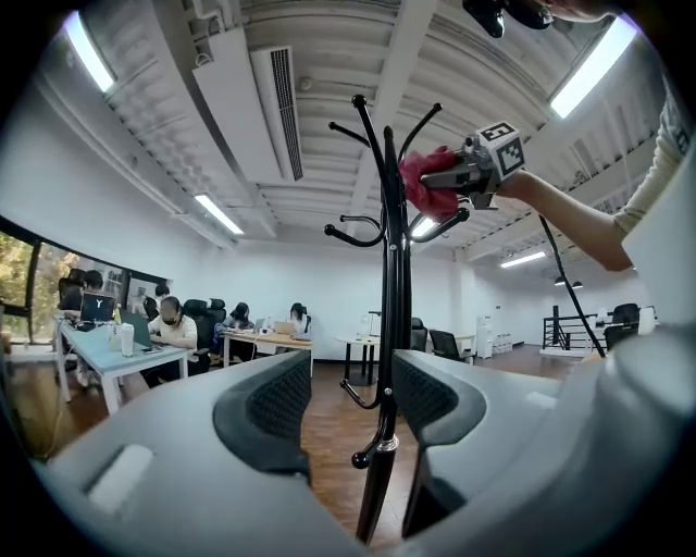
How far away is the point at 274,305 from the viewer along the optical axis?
124.68 inches

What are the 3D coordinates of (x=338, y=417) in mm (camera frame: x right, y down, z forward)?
(-133, 1567, 1461)

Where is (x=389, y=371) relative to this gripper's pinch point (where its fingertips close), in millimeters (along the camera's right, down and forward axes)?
(54, 102, 127)

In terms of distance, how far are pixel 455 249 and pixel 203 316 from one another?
536.7 cm

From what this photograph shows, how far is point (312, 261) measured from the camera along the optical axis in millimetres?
3436

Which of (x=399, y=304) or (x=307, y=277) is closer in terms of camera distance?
(x=399, y=304)

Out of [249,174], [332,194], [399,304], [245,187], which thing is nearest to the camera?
[399,304]

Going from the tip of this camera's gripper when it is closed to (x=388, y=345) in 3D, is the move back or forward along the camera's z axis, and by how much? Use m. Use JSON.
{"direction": "forward", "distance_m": 0.141}

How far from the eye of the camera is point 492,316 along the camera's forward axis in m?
3.67

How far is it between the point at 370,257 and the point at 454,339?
2325 millimetres

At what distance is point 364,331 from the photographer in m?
2.83

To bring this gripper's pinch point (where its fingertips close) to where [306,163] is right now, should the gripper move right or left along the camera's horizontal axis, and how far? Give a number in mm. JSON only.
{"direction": "left", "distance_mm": 584}

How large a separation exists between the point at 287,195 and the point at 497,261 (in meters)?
5.86

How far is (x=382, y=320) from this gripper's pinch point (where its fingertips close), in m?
0.19

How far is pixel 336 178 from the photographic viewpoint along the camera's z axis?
211.5 cm

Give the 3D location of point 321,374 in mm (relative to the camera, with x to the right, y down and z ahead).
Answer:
(-513, 1752, 2576)

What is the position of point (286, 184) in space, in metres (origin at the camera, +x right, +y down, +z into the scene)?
(-0.979, -1.372, 2.230)

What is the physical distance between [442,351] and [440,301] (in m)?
2.03

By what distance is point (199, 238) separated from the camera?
10.001ft

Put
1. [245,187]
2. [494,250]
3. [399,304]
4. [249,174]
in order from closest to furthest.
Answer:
[399,304] → [249,174] → [245,187] → [494,250]

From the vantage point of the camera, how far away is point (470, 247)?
375.4 centimetres

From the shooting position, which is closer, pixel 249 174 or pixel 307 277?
pixel 249 174

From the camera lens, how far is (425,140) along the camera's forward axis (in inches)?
54.44

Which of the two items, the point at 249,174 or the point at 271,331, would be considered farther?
the point at 271,331

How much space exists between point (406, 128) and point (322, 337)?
3498 mm

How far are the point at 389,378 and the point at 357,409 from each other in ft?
6.59

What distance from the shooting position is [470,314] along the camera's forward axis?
362.0cm
